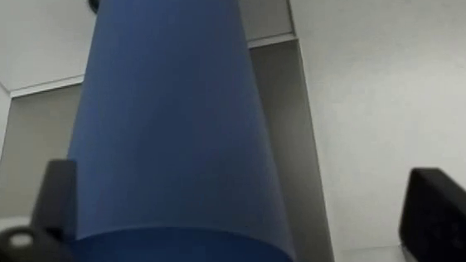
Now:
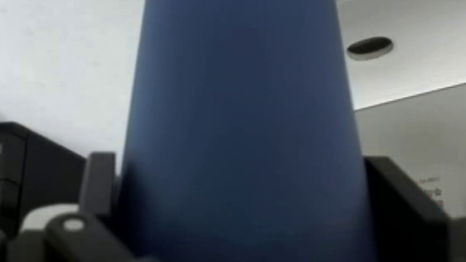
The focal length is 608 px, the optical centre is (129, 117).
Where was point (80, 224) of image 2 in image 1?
on the gripper
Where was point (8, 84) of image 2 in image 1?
out of view
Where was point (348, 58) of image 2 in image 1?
[92, 10]
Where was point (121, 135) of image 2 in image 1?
out of view
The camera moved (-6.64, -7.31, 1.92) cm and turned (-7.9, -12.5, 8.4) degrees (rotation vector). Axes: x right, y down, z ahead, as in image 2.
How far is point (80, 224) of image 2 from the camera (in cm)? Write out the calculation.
Match in image 1: it moves with the camera, so can't triangulate
Depth ≈ 12.1 cm
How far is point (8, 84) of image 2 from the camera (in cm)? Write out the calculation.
Match in image 1: out of view, so can't triangulate
Depth ≈ 36.1 cm
